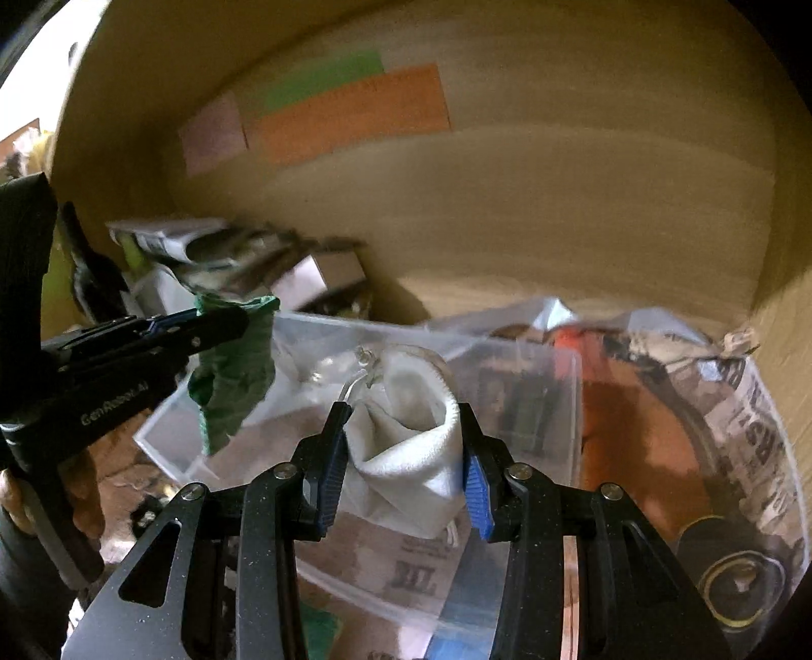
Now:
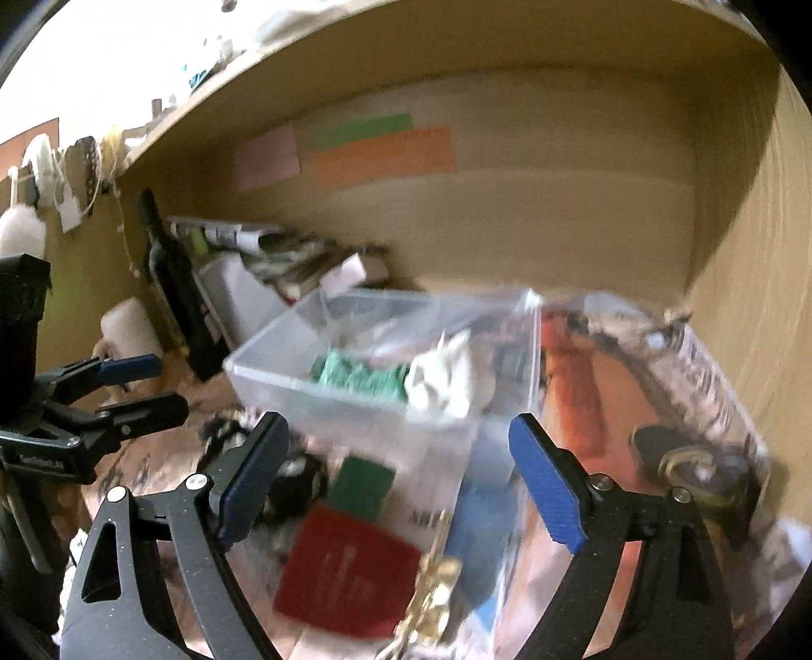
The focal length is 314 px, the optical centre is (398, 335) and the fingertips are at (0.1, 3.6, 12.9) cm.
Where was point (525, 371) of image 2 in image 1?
[551, 432]
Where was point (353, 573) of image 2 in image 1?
out of view
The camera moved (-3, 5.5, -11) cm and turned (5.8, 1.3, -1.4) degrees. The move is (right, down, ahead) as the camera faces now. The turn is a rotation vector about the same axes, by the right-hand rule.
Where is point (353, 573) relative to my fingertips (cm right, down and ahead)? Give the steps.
Match in image 1: out of view, so can't triangulate
Depth ≈ 12.6 cm
Right of the camera ≈ -2.3 cm
Down from the camera ≈ 12.2 cm
From the fingertips = (right, down, depth) - fingertips = (-2.3, 12.2, 12.6) - (0.1, 3.6, 12.9) = (-2.4, 8.6, -0.3) cm
Between the fingers? no
